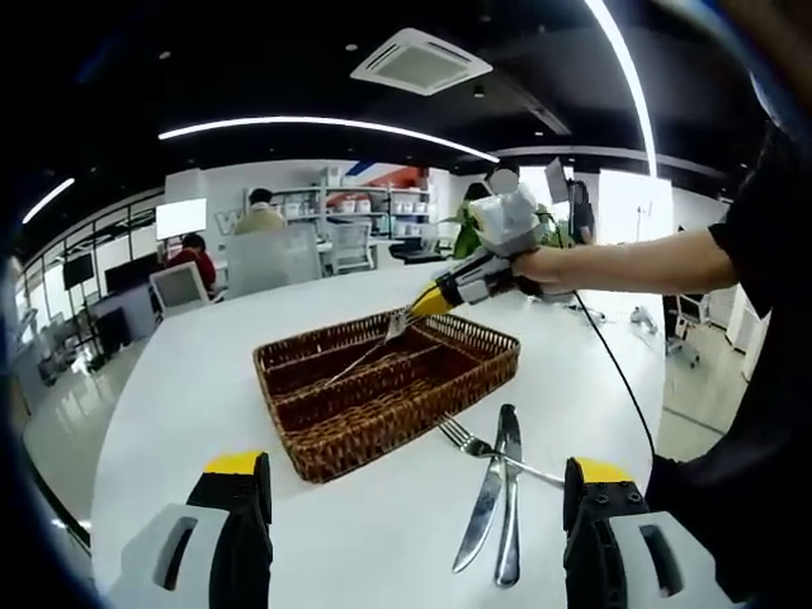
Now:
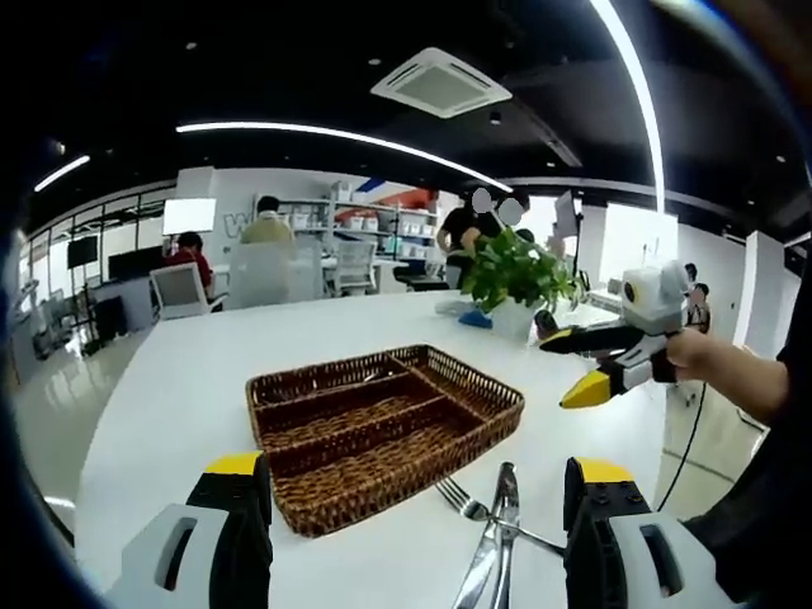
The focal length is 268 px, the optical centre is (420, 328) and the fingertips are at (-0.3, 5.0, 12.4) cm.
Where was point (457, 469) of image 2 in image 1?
[458, 411]
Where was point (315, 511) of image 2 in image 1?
[321, 450]
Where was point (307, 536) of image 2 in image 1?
[316, 482]
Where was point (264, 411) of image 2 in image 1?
[272, 372]
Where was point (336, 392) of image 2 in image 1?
[339, 350]
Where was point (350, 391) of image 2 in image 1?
[353, 348]
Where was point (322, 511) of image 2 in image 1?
[329, 451]
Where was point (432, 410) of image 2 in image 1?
[431, 359]
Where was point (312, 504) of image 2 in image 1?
[319, 442]
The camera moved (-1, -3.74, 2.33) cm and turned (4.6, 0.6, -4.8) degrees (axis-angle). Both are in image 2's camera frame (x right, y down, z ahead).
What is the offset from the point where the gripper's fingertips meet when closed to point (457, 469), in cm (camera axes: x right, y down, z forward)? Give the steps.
Match in image 1: (458, 411)
Lens distortion: too large to triangulate
Estimated depth: about 28.8 cm
Right of the camera: about 4.4 cm
Down from the camera: about 17.0 cm
From the fingertips = (right, down, depth) - fingertips = (4.4, 17.0, 28.8) - (-0.3, 5.0, 12.4) = (4.7, 12.0, 16.4) cm
Between the fingers? no
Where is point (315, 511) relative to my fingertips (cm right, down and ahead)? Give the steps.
Match in image 1: (321, 450)
Lens distortion: too large to triangulate
Estimated depth: about 17.1 cm
Right of the camera: about -8.7 cm
Down from the camera: about 15.2 cm
From the fingertips = (right, down, depth) - fingertips = (-8.7, 15.2, 17.1) - (-0.3, 5.0, 12.4) = (-8.4, 10.2, 4.7) cm
Between the fingers? no
